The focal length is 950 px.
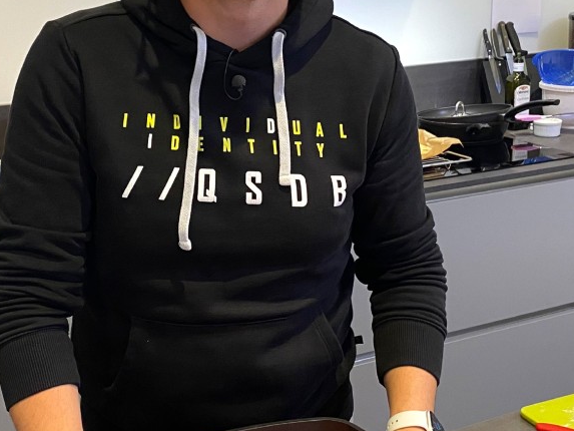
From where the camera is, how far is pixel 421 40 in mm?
3083

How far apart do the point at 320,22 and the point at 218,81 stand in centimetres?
17

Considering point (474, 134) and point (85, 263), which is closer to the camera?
point (85, 263)

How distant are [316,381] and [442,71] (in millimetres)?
1976

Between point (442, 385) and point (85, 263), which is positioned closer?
point (85, 263)

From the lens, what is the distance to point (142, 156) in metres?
1.23

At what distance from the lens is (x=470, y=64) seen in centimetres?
318

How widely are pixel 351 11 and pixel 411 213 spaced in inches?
65.5

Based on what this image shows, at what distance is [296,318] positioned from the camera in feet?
4.29

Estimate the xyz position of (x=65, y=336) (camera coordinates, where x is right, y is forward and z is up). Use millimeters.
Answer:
(-276, 1180, -150)

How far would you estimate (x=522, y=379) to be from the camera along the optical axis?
2.73 metres

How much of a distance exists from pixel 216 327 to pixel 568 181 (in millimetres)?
1636

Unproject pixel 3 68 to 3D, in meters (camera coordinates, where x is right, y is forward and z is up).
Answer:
(-0.74, 2.43, 0.38)

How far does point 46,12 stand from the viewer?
2.44m

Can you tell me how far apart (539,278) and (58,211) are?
1.78 meters

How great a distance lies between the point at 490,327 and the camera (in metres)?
2.63

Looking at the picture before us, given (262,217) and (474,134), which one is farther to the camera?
(474,134)

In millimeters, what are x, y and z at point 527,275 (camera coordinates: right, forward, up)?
(656, 2641, -161)

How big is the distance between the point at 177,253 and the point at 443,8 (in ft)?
6.88

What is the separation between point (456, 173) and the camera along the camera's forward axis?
2495 mm

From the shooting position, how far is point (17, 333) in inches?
45.4
